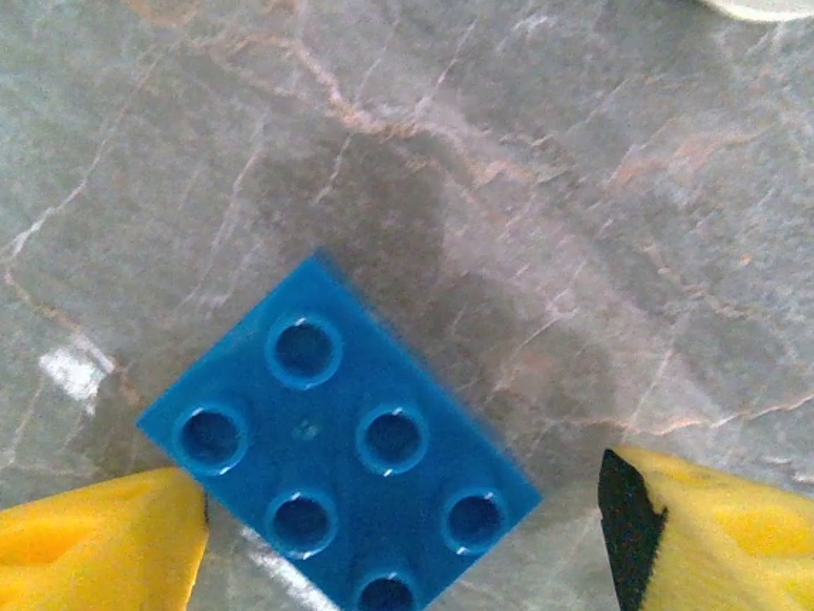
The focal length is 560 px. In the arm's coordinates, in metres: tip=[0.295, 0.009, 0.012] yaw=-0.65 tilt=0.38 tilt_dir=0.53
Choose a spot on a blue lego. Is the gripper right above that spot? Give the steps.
Blue lego: at (342, 455)
Going straight down, the gripper lands at: (408, 477)
Offset right in the image ≈ -0.010 m
Offset up in the image ≈ 0.012 m
Image right, in the arm's axes = (cos(yaw), sin(yaw)) = (cos(-0.65), sin(-0.65)) = (0.796, -0.605)
Image up, in the arm's axes = (-sin(yaw), cos(yaw)) = (0.605, 0.796)
Move = offset right * image right + offset up * image up = -0.010 * (0.796, -0.605) + 0.012 * (0.605, 0.796) = (-0.001, 0.016) m
Goal = tip + move = (0.295, 0.009) + (-0.001, 0.016) = (0.294, 0.025) m
Length of the move = sqrt((-0.001)^2 + 0.016^2) = 0.016 m
Lined up (within 0.02 m)? 0.016 < 0.02, so yes
